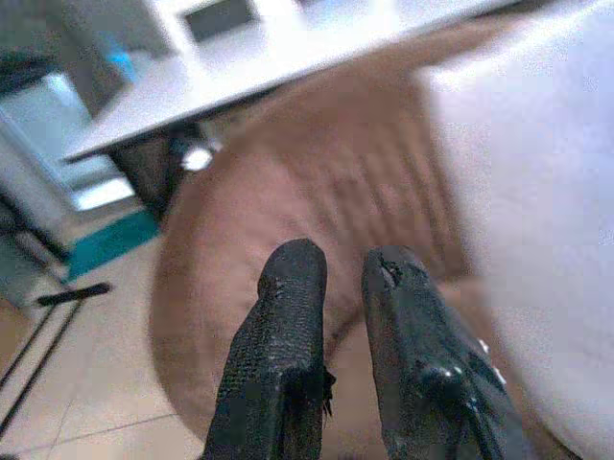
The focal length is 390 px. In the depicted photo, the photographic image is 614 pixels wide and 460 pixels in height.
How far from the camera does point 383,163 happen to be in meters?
0.60

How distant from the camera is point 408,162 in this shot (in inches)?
23.63

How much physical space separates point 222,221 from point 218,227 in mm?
10

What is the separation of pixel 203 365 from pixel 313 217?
0.848 feet

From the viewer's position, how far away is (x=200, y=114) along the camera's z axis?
72.4 centimetres

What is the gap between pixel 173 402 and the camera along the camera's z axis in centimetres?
49.0

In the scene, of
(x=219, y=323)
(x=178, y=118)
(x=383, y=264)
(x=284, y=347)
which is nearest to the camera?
(x=284, y=347)

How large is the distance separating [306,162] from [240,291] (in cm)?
21.7

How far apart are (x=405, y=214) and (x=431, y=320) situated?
57.0 centimetres

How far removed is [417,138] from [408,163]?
3.9cm

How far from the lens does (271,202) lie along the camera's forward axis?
0.57 meters

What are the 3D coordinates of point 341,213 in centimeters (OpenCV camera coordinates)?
(4.3, -2.6, 60.8)

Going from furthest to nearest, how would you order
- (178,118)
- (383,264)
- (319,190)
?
(178,118), (319,190), (383,264)

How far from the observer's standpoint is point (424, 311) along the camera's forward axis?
0.07m

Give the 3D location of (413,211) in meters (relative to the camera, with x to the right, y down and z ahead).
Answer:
(0.159, -0.030, 0.619)

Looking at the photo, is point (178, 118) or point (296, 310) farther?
point (178, 118)

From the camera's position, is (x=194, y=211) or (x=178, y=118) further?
(x=178, y=118)

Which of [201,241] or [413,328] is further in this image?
[201,241]

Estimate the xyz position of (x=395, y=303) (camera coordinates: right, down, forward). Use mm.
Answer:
(15, 13, 69)

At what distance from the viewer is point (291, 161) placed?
0.59m

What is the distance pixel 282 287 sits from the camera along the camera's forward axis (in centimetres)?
7.4

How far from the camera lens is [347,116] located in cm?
59.6

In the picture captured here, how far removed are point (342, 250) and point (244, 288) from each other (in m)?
0.18
